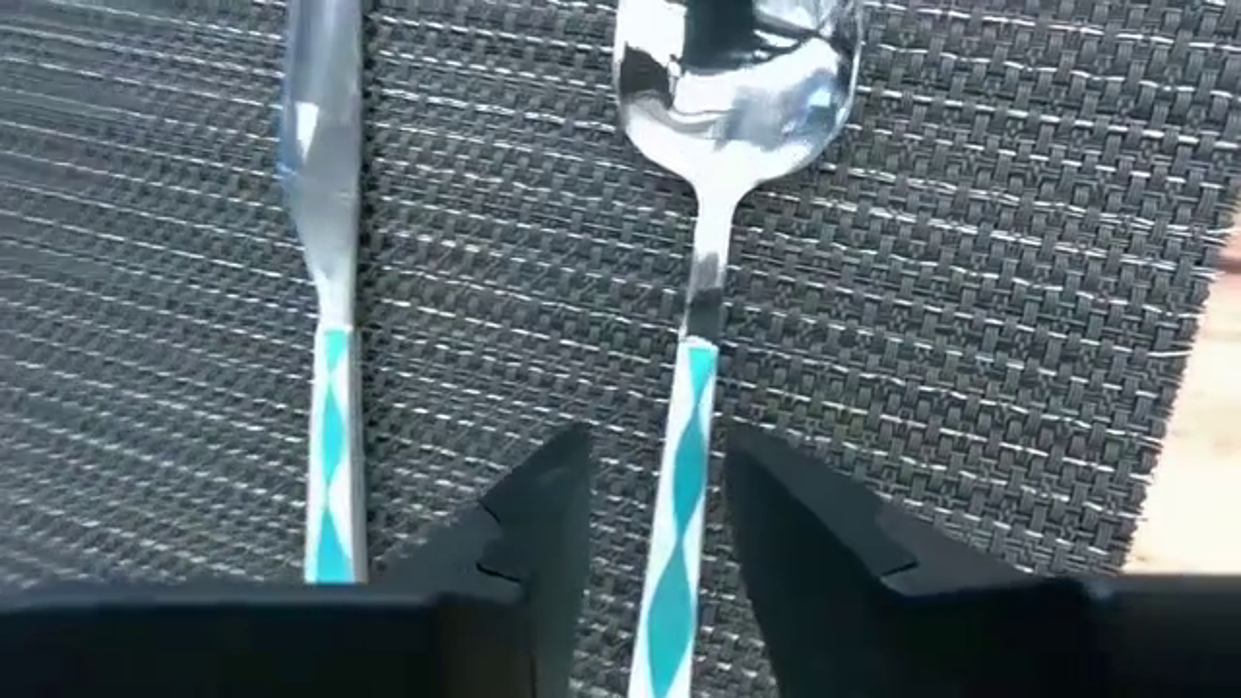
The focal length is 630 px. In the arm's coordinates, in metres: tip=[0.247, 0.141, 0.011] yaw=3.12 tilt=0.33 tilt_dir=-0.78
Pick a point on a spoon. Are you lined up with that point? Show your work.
Spoon: at (693, 291)
Spot straight below the gripper: (688, 431)
Offset right in the image: about 0.000 m
Offset up in the image: about 0.027 m
Image right, in the arm's axes = (cos(yaw), sin(yaw)) = (cos(3.12), sin(3.12)) = (-1.000, 0.022)
Image up, in the arm's axes = (-sin(yaw), cos(yaw)) = (-0.022, -1.000)
Move = offset right * image right + offset up * image up = 0.000 * (-1.000, 0.022) + 0.027 * (-0.022, -1.000) = (-0.001, -0.027) m
Target = tip + move = (0.247, 0.141) + (-0.001, -0.027) = (0.246, 0.114) m
Length of the move = sqrt((-0.001)^2 + (-0.027)^2) = 0.027 m
Lined up (within 0.02 m)? 0.027 >= 0.02, so no
